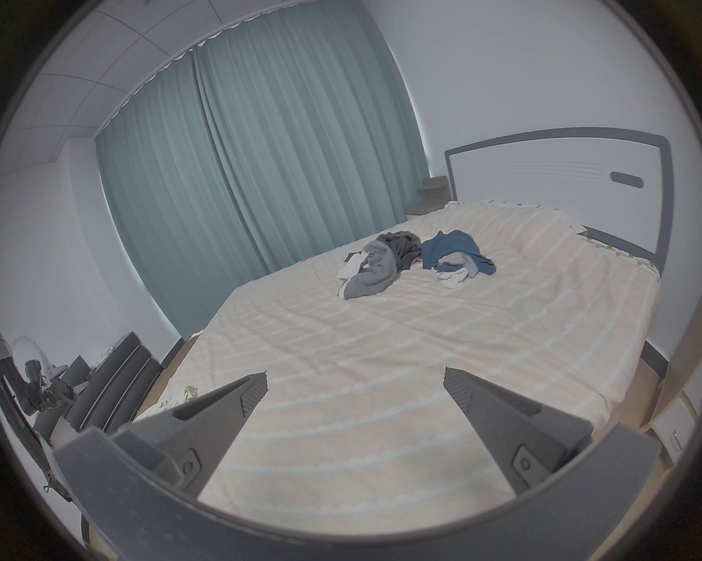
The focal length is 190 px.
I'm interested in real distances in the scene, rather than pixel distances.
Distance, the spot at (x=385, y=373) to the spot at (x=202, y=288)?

Around 210 cm.

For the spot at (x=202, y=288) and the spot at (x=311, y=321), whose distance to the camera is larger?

The spot at (x=202, y=288) is more distant.

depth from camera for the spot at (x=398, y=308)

About 56 cm from the camera.

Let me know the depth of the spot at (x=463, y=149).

I'd estimate 105 cm.

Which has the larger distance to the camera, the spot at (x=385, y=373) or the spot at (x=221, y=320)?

I'd go with the spot at (x=221, y=320).

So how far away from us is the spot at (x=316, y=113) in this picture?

The depth is 122 cm.

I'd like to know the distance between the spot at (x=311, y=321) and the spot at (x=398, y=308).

It's about 30 cm.

